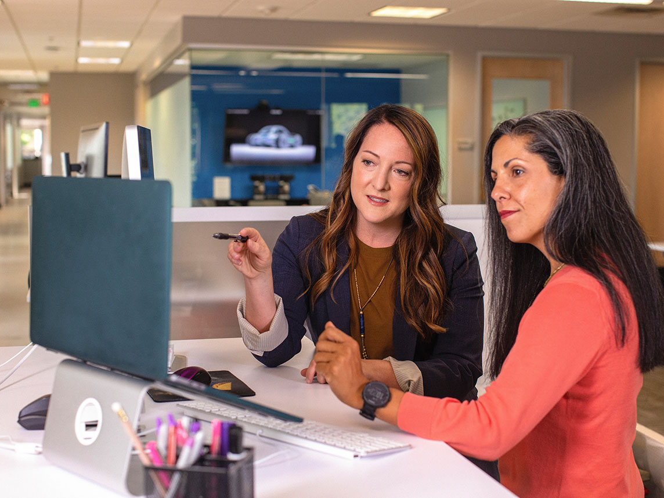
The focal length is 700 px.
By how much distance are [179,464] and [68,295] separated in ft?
1.44

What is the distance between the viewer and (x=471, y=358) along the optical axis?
1.80 meters

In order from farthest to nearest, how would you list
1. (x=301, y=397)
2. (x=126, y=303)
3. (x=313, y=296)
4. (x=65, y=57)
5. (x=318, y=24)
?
(x=65, y=57) → (x=318, y=24) → (x=313, y=296) → (x=301, y=397) → (x=126, y=303)

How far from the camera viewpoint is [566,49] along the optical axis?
7.85 metres

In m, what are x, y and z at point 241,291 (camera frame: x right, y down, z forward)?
(-0.38, 0.18, 2.94)

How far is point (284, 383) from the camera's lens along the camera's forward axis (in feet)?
5.40

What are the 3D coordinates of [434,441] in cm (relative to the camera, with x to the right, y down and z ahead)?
(18, 35, 126)

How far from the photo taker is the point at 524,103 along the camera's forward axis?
7.88 meters

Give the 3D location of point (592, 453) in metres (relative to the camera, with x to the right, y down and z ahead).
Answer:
(0.46, 0.36, 1.24)

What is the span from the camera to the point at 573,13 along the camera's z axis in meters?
6.80

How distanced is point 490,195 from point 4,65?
12.9 m

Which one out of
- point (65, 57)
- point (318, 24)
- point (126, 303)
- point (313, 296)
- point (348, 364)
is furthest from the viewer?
point (65, 57)

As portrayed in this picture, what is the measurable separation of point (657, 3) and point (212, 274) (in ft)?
17.4

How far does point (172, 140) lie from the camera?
9390 millimetres

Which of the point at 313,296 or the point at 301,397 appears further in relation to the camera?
the point at 313,296

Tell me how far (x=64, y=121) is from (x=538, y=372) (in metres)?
14.0

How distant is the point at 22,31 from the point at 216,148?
10.1ft

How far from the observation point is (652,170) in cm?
820

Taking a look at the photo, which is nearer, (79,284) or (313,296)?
(79,284)

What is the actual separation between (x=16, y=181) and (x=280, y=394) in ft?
84.0

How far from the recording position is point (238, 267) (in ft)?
5.43

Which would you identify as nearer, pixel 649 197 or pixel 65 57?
pixel 649 197

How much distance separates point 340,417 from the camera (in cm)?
140
